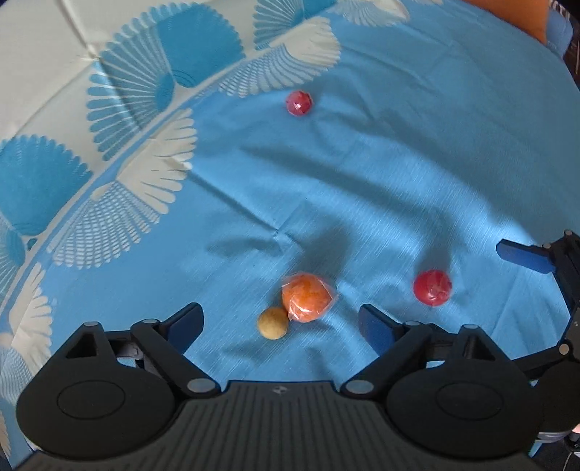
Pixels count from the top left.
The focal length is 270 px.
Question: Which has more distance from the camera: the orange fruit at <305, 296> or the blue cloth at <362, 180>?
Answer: The blue cloth.

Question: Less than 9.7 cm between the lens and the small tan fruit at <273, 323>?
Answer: No.

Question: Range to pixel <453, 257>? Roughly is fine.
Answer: 20 cm.

